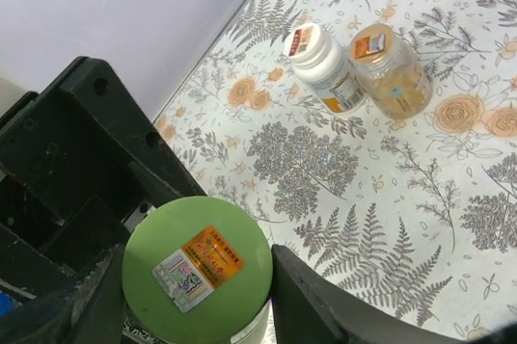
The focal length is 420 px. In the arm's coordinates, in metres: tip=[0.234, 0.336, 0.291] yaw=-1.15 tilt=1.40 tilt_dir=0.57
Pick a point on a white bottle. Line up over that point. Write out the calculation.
White bottle: pixel (317, 55)
Spot straight below the gripper: (198, 253)
Error right in the image ≈ -0.011 m (measured in the arm's xy plane; from this camera angle, the point appears right of the landing spot)
Error up in the image ≈ 0.244 m
Image right, in the arm's axes = (cos(yaw), sin(yaw)) = (cos(-1.15), sin(-1.15)) = (0.408, -0.913)
Image up, in the arm's axes = (-sin(yaw), cos(yaw)) = (0.913, 0.408)
Move = error right * image right + error up * image up = -0.011 * (0.408, -0.913) + 0.244 * (0.913, 0.408) = (0.218, 0.110) m
New position = tip + move = (0.234, 0.336) + (0.218, 0.110) = (0.452, 0.446) m
Length of the move = sqrt(0.218^2 + 0.110^2) = 0.244 m
Lined up before the move (within 0.02 m)? 0.244 >= 0.02, so no
